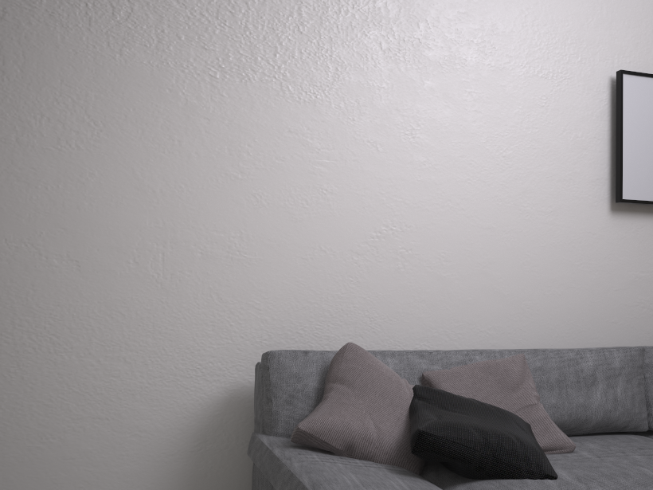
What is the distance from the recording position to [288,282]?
263 cm

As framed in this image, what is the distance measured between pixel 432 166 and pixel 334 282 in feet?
2.02

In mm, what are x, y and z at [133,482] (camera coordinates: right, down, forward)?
(-662, 815, 2438)

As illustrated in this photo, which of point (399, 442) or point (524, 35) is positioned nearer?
point (399, 442)

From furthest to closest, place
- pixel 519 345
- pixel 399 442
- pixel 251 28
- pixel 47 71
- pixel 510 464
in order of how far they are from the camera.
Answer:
1. pixel 519 345
2. pixel 251 28
3. pixel 47 71
4. pixel 399 442
5. pixel 510 464

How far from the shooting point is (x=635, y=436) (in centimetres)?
256

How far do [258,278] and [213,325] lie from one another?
0.76ft

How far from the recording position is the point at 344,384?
219 cm

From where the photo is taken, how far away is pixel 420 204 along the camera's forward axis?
2.79m

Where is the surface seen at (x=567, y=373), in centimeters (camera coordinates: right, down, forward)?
(88, 47, 253)

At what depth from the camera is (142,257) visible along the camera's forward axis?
8.15 ft

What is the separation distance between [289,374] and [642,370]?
4.52 feet

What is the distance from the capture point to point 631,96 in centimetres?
302

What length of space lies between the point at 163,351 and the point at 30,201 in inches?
26.3

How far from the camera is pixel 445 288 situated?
2.80 metres

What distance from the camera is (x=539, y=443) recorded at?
217 cm

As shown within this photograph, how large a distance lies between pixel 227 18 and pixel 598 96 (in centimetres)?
162

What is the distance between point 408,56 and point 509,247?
2.86 ft

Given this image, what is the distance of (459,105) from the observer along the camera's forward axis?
286 cm

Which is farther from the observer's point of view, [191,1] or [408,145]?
[408,145]

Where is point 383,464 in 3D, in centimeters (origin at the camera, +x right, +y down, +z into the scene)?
(16, 63, 199)

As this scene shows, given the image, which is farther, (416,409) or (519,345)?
(519,345)

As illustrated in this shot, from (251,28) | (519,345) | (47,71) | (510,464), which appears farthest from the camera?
(519,345)
